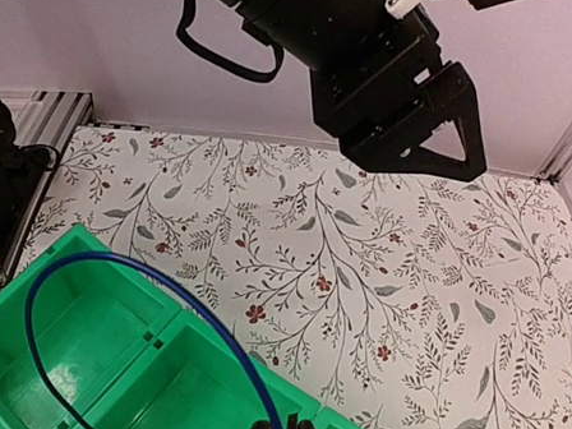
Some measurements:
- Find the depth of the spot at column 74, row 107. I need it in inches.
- 21.1 in
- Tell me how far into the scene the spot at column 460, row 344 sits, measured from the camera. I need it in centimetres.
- 40.5 cm
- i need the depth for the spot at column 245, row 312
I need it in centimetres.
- 39.6 cm
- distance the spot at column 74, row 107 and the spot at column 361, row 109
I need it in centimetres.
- 48.9 cm
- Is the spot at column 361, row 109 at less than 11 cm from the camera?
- no
